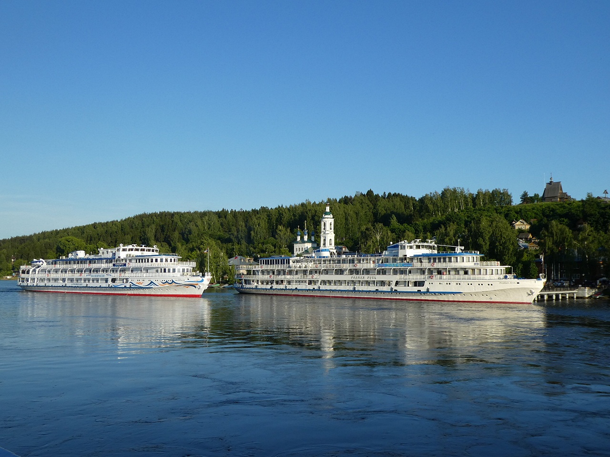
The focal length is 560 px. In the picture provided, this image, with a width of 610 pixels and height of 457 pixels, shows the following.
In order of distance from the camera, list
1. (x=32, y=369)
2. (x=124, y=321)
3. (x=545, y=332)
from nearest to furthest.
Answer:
(x=32, y=369) → (x=545, y=332) → (x=124, y=321)

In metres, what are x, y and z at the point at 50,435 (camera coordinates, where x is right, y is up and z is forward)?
(-8.98, -7.32, 19.66)

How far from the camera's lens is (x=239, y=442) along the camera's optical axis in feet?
62.3

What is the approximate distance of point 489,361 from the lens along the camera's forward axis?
110 feet

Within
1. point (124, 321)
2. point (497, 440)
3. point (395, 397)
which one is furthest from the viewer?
point (124, 321)

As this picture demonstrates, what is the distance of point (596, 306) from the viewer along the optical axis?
78125 millimetres

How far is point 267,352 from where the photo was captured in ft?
121

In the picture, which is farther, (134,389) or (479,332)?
(479,332)

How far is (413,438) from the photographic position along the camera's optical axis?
19.4 metres

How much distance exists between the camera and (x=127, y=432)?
2000 cm

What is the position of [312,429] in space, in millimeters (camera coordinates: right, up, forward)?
(270, -7346, 20344)

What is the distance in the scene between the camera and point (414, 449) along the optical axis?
1838 centimetres

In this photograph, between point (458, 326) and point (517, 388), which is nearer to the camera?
point (517, 388)

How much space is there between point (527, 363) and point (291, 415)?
1714cm

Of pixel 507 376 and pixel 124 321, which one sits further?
pixel 124 321

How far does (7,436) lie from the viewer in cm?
1933

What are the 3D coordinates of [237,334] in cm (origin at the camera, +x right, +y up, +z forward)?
(-574, -902, 4734)

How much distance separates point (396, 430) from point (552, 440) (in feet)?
17.4

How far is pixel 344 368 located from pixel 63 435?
51.8 feet

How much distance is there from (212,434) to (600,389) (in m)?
18.3

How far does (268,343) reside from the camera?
41594 mm

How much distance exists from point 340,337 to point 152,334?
1594cm

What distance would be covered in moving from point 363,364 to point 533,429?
13042mm
